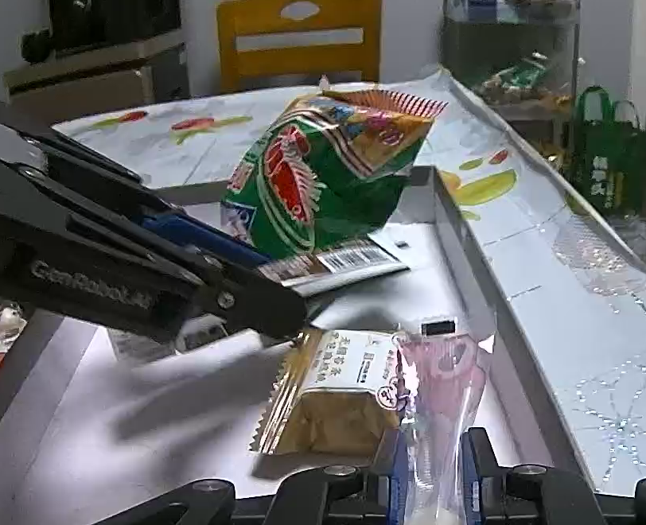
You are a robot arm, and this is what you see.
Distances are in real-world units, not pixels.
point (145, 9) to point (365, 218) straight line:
1.417m.
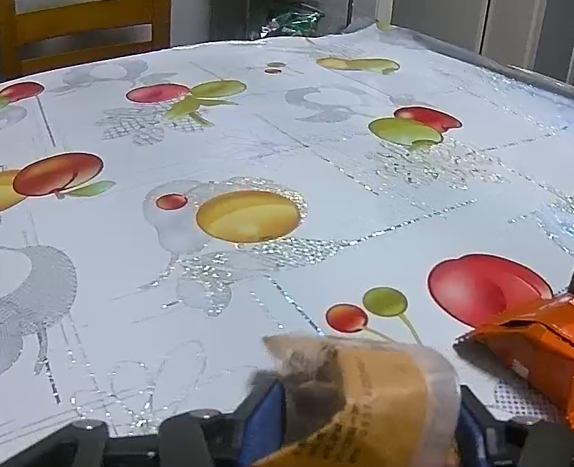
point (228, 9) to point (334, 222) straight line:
1.285m.
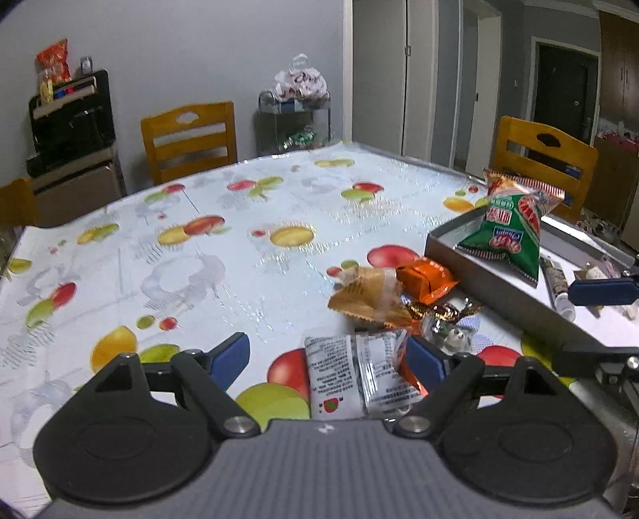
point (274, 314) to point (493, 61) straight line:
3.575m.
